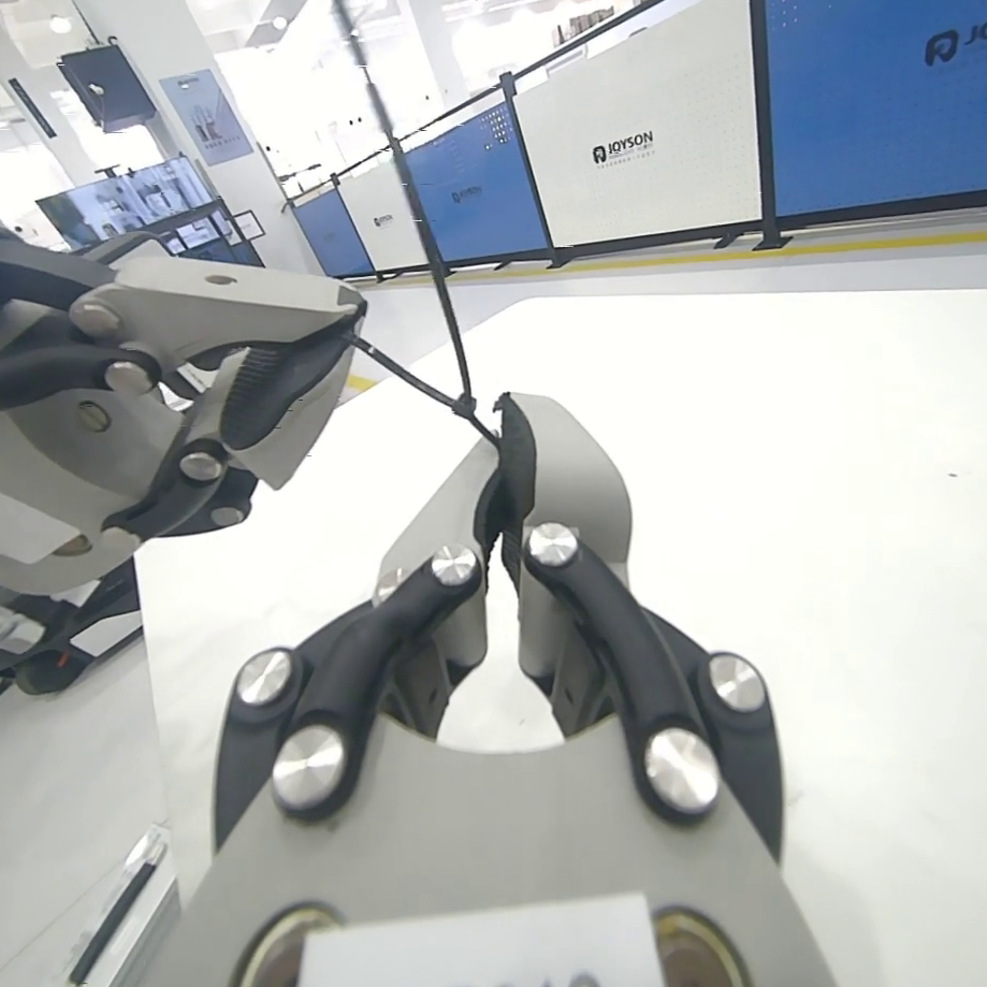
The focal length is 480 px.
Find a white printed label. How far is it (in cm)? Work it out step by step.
Location: (578, 964)
Edges: (302, 962), (657, 962)
Apparent size = 657 - 302 = 355 px
Physical size ~ 3.2 cm
Depth = focal length * physical size / apparent size = 480 * 3.2 / 355 = 4.3 cm
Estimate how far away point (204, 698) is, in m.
0.278
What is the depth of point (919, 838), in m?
0.145
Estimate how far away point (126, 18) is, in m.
2.555
